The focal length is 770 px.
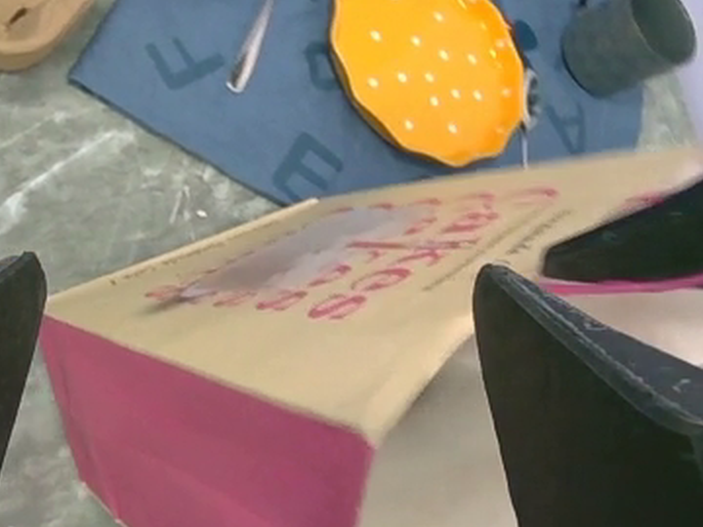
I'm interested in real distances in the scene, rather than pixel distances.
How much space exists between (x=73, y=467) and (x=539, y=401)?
14.94 inches

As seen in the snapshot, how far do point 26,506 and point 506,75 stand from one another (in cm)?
51.2

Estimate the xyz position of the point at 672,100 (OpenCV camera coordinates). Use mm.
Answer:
(350, -179, 849)

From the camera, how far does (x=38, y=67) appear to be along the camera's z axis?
1.541 feet

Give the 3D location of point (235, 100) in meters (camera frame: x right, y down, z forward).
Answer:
(-0.084, -0.117, 0.538)

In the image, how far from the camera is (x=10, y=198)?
1.458ft

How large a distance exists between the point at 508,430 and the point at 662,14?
71.2 cm

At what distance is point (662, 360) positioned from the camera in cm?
10.2

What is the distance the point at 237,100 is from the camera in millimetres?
539

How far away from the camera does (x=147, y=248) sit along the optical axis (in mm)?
485

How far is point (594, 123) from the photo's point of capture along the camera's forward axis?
75.2 centimetres

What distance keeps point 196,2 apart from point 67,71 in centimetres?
11.2

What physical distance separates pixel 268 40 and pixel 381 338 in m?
0.394

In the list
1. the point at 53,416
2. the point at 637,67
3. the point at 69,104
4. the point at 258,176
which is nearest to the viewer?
the point at 53,416

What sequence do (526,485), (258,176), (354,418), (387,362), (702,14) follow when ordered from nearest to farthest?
1. (526,485)
2. (354,418)
3. (387,362)
4. (258,176)
5. (702,14)

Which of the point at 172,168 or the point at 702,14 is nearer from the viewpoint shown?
the point at 172,168

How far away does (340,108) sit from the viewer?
58.9cm

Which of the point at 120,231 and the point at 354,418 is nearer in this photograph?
the point at 354,418

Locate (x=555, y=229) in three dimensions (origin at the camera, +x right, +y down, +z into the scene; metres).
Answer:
(0.074, -0.013, 0.285)

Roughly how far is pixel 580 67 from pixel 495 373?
0.667 m

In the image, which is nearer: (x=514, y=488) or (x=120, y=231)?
(x=514, y=488)

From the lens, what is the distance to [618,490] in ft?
0.302

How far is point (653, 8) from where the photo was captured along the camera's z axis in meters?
0.735
